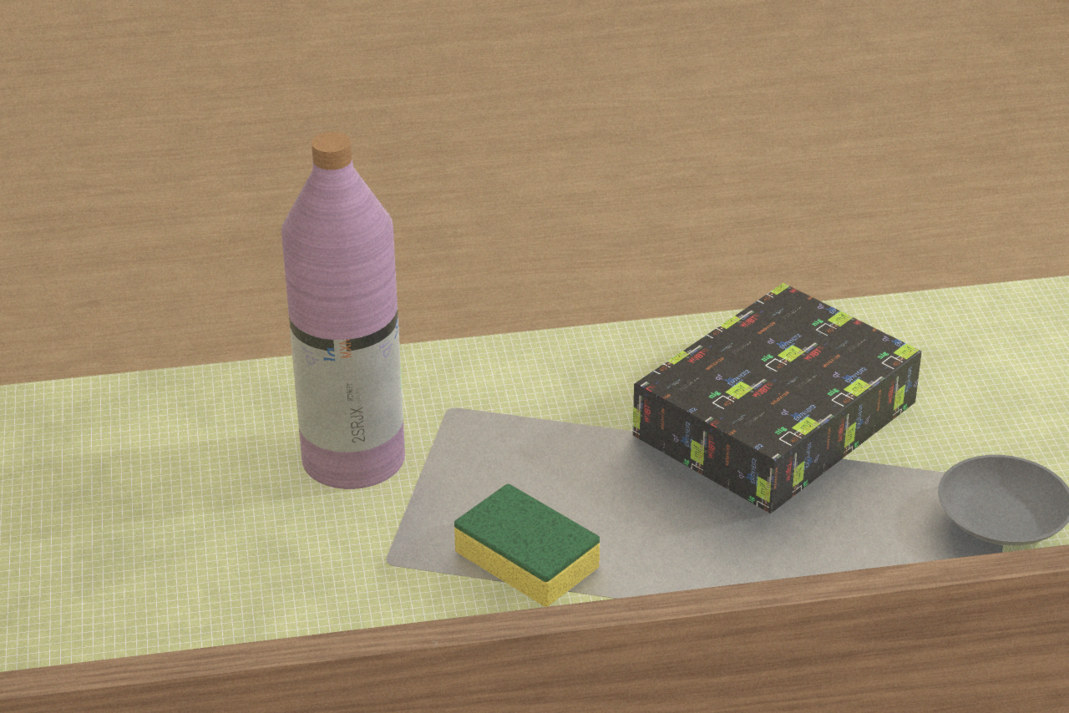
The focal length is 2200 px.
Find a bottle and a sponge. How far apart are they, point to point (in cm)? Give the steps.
Bottle: at (343, 323), depth ≈ 173.8 cm
Sponge: at (527, 544), depth ≈ 173.3 cm
Gap in the image plane ≈ 22.7 cm
Depth gap = 173.8 - 173.3 = 0.5 cm
Straight-line distance = √(gap in the image plane² + depth gap²) = √(22.7² + 0.5²) = 22.7 cm
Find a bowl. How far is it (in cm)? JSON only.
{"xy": [1005, 499], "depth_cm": 181.7}
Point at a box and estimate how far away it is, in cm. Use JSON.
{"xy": [776, 396], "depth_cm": 184.3}
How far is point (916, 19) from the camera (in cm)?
422.0
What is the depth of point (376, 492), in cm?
183.7
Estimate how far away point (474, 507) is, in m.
1.77
